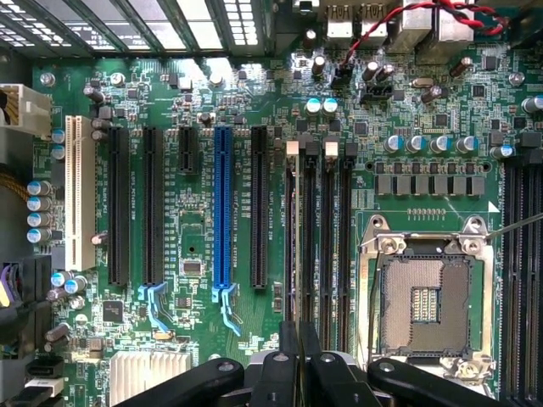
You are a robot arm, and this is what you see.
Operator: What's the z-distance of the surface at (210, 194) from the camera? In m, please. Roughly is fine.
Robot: 0.19 m.
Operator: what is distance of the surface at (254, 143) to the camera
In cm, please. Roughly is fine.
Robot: 19 cm.
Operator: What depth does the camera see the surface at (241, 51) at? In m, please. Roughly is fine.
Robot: 0.19 m.
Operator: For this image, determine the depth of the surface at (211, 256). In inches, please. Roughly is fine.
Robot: 8 in.
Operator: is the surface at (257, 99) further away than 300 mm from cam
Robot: No.
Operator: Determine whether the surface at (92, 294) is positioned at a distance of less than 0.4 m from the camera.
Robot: Yes.
